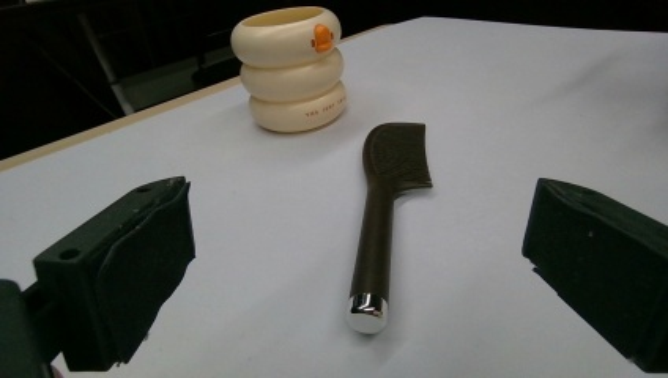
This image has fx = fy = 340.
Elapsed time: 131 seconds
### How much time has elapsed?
131 seconds

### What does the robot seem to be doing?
Reaching to grasp an object

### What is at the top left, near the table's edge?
It is a cream, ringed cup with an orange beak-like detail.

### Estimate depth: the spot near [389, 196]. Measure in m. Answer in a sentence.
From the lens, the spot near [389, 196] is about 0.221 meters away.

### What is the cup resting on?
A white tabletop

